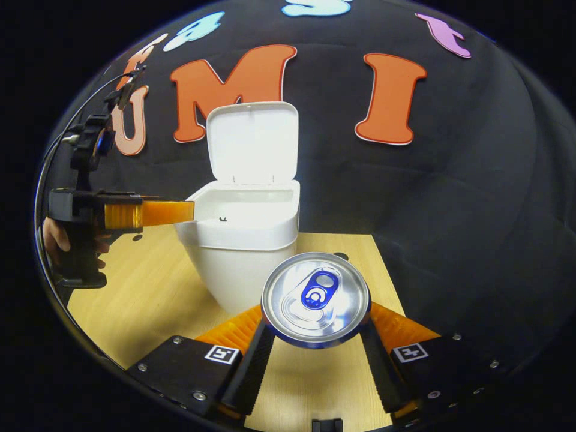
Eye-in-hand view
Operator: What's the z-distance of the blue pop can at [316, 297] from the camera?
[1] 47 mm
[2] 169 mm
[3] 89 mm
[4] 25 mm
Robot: [3] 89 mm
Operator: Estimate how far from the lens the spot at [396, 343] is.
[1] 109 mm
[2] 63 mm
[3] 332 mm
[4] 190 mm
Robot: [2] 63 mm
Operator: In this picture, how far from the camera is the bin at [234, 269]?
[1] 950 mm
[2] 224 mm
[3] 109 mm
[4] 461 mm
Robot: [2] 224 mm
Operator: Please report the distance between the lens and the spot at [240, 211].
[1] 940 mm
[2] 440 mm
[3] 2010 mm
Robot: [2] 440 mm
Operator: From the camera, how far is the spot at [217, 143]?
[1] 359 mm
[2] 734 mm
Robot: [1] 359 mm
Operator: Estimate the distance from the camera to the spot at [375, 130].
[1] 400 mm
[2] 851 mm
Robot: [1] 400 mm
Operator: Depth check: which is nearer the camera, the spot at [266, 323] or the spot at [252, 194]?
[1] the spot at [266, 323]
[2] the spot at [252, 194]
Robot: [1] the spot at [266, 323]
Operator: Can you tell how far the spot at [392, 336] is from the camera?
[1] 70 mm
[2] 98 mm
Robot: [1] 70 mm
